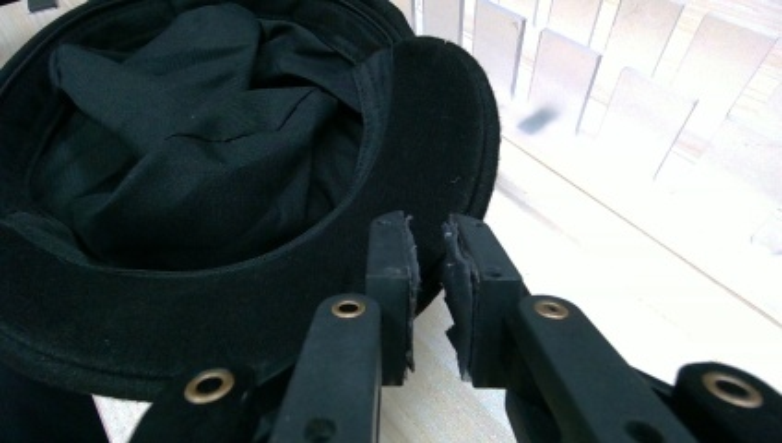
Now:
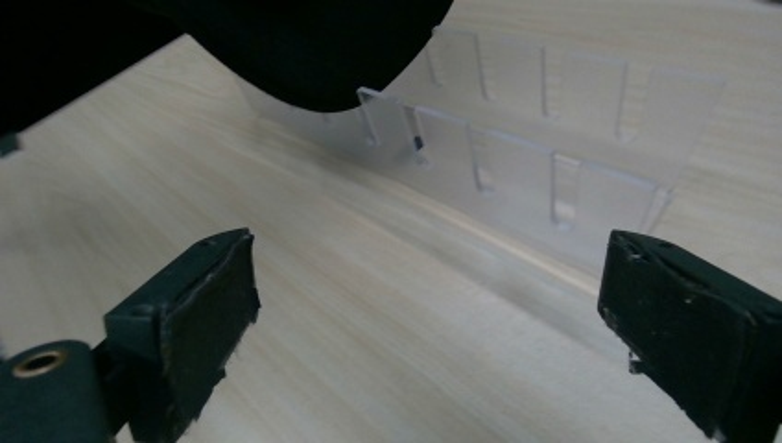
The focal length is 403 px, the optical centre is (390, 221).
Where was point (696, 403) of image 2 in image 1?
on the gripper
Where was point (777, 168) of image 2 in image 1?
out of view
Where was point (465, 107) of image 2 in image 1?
hidden
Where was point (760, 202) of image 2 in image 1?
out of view
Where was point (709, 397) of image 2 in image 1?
on the gripper
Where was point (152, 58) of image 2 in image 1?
out of view
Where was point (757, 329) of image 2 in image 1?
on the gripper
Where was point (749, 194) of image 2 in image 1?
out of view
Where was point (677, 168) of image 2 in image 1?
out of view
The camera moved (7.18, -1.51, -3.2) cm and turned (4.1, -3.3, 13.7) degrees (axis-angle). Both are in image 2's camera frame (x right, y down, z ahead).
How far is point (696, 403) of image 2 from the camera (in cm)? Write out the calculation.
Match in image 1: it moves with the camera, so can't triangulate
Estimated depth ≈ 6.8 cm
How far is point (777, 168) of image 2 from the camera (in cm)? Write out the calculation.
Match in image 1: out of view, so can't triangulate
Estimated depth ≈ 20.2 cm
